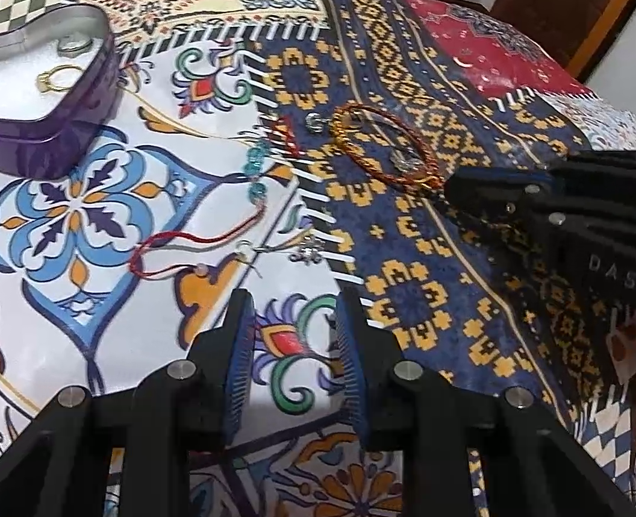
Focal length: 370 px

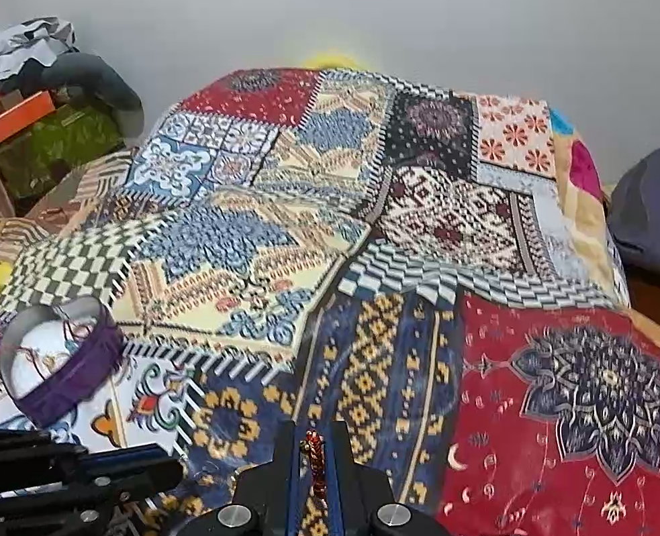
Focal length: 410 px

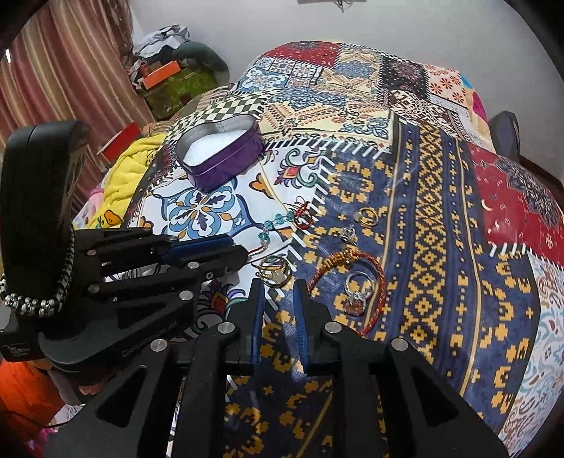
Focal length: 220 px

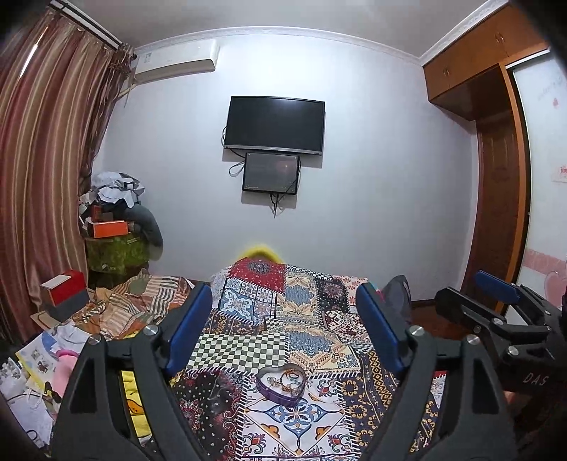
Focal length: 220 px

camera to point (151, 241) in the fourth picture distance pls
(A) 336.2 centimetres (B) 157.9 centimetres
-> (B) 157.9 centimetres
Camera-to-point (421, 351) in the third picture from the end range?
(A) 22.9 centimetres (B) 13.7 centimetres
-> (A) 22.9 centimetres
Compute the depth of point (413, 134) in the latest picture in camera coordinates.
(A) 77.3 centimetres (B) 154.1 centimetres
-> (B) 154.1 centimetres
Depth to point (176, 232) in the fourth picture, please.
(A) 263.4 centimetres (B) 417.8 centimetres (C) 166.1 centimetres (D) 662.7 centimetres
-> (C) 166.1 centimetres
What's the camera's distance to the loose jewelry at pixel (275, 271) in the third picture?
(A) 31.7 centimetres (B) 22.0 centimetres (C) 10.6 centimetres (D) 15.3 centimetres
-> (D) 15.3 centimetres
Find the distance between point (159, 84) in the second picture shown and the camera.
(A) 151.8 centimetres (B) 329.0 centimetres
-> (A) 151.8 centimetres
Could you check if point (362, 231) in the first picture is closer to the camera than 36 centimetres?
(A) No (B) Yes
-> (B) Yes
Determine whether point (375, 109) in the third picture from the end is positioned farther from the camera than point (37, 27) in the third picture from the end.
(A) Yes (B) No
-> (B) No
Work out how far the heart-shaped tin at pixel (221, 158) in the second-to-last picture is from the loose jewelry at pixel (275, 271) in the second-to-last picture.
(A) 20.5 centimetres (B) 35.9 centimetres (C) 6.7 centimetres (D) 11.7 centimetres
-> (D) 11.7 centimetres
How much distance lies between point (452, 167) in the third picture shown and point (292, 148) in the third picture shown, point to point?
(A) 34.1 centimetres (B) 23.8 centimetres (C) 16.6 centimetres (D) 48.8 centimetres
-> (C) 16.6 centimetres
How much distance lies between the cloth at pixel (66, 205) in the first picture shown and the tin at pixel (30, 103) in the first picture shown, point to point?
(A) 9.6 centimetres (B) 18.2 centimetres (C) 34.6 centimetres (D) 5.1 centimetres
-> (D) 5.1 centimetres
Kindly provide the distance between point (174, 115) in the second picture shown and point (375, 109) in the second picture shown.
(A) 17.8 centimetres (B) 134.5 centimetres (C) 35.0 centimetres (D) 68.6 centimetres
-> (C) 35.0 centimetres
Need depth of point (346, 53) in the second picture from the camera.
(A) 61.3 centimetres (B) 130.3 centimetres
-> (B) 130.3 centimetres
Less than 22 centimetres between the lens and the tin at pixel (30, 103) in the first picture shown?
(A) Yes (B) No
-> (A) Yes
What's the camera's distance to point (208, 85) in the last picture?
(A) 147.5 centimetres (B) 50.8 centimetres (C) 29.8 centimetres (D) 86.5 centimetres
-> (A) 147.5 centimetres
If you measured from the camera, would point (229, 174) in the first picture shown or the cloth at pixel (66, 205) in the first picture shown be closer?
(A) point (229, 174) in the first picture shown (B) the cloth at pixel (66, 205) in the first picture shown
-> (B) the cloth at pixel (66, 205) in the first picture shown
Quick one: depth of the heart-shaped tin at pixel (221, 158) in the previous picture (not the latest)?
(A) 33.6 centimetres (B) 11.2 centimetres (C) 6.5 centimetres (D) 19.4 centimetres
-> (D) 19.4 centimetres
